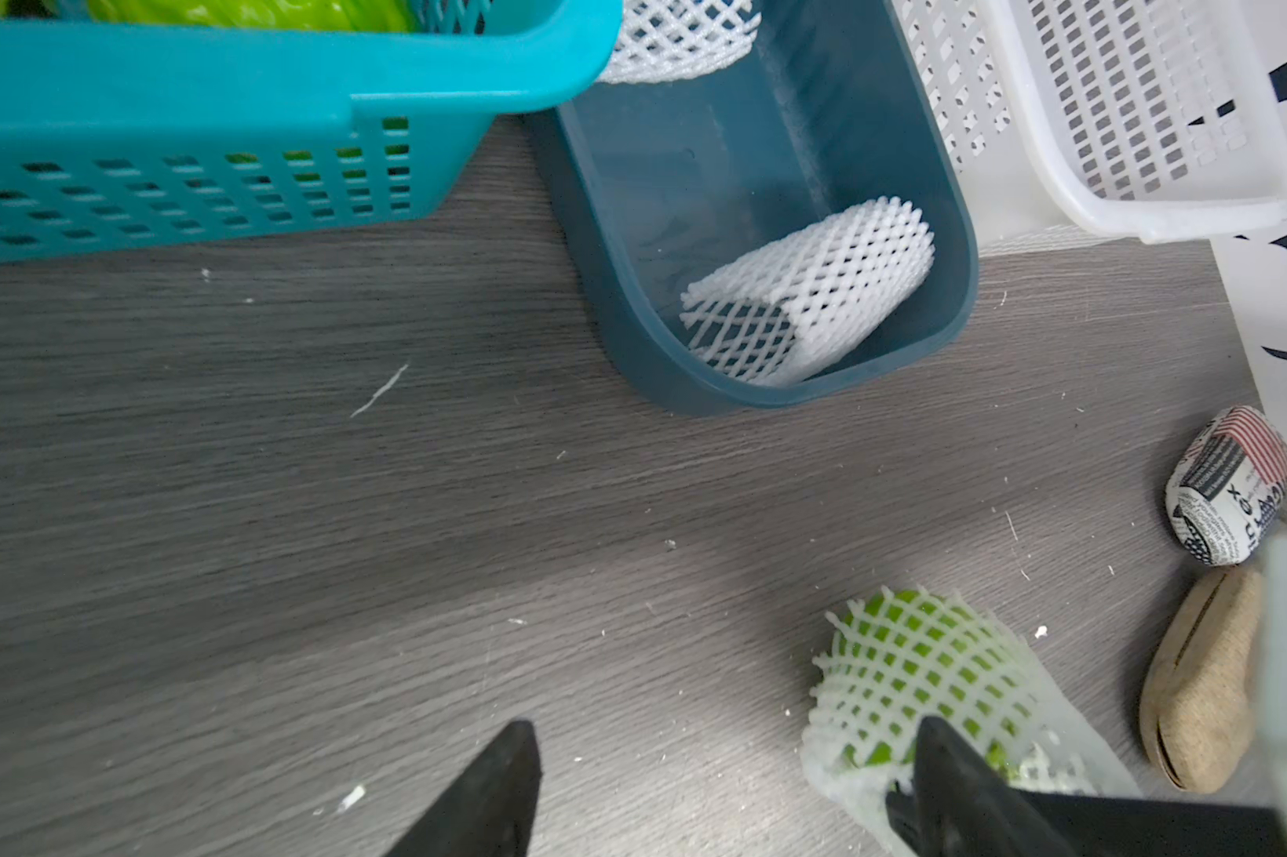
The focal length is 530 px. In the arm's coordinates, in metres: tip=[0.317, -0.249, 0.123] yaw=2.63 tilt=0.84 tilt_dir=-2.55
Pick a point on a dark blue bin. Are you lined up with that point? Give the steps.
Dark blue bin: pixel (689, 171)
Where the gripper would land if lowered straight down: (584, 678)
Error right in the picture ≈ 0.032 m
Error up in the picture ≈ 0.200 m
Picture right, in the arm's axes = (cos(yaw), sin(yaw)) = (cos(2.63), sin(2.63)) = (-0.872, 0.490)
Picture up, in the arm's axes = (-sin(yaw), cos(yaw)) = (-0.490, -0.872)
Move = error right × picture right + error up × picture up = 0.032 × (-0.872, 0.490) + 0.200 × (-0.490, -0.872) = (-0.126, -0.159) m
Goal = tip + move = (0.317, -0.249) + (-0.126, -0.159) = (0.191, -0.408) m
Length of the move = √((-0.126)² + (-0.159)²) = 0.203 m
Lined up (within 0.02 m)? 0.203 ≥ 0.02, so no
